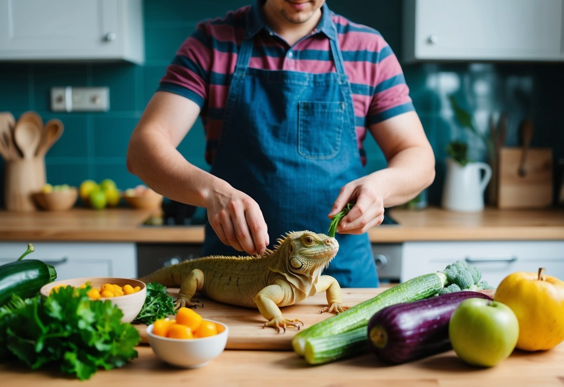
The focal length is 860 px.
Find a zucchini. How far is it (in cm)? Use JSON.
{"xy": [371, 308], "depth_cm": 114.6}
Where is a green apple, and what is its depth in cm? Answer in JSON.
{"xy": [483, 331], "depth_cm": 102.2}
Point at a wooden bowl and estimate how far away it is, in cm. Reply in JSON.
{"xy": [119, 302], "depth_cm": 109.0}
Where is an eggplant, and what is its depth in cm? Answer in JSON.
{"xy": [415, 327], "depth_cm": 106.0}
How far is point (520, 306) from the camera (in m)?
1.081
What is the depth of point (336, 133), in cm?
155.3
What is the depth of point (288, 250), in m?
1.229
